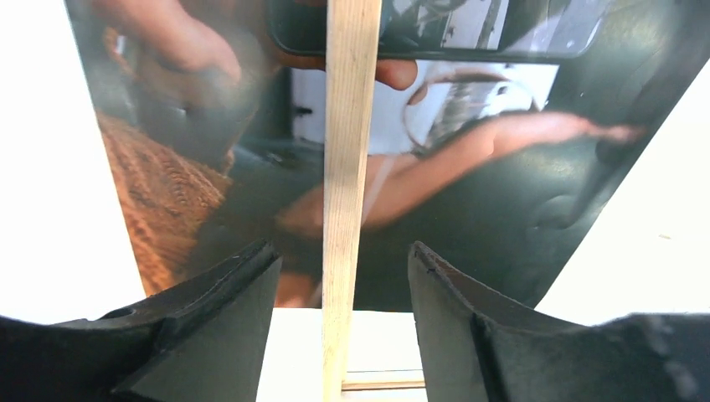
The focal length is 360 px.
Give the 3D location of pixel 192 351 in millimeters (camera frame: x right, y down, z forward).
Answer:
(-34, 31, 76)

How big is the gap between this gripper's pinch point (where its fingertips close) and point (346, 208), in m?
0.032

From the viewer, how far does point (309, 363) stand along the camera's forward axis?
0.290m

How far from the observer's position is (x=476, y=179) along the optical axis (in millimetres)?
192

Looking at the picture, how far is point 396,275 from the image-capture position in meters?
0.233

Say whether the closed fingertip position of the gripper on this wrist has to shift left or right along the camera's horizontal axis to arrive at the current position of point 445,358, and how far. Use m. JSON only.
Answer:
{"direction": "right", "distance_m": 0.028}

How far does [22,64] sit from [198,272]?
0.428 ft

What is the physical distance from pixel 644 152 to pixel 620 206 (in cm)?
3.6

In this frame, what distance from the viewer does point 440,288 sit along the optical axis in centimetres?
9.5

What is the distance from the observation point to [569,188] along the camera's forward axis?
199 mm

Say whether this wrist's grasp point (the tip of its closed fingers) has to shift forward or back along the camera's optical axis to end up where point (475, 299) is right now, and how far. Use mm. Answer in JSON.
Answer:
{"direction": "back", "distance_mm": 64}

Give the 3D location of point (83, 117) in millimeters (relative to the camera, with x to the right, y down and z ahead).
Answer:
(-120, -39, 159)

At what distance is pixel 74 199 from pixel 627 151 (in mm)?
288

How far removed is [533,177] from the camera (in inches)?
7.61

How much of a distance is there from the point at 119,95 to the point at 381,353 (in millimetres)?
244

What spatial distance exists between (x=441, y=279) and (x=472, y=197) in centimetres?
11.1

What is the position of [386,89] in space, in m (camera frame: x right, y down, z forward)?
(0.015, -0.051, 0.159)

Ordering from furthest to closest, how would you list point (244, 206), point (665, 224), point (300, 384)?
point (300, 384) > point (665, 224) > point (244, 206)

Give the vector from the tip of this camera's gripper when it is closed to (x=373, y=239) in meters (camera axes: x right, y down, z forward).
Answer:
(0.017, 0.003, 0.064)

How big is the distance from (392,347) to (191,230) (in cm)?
17.4

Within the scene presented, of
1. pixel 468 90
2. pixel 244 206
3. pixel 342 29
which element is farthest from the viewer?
pixel 244 206

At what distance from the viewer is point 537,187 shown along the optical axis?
7.77 inches

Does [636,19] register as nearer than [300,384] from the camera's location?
Yes

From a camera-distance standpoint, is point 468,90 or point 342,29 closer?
point 342,29

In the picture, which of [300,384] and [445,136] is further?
[300,384]

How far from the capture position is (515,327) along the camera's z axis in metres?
0.064

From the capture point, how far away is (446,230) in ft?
0.697
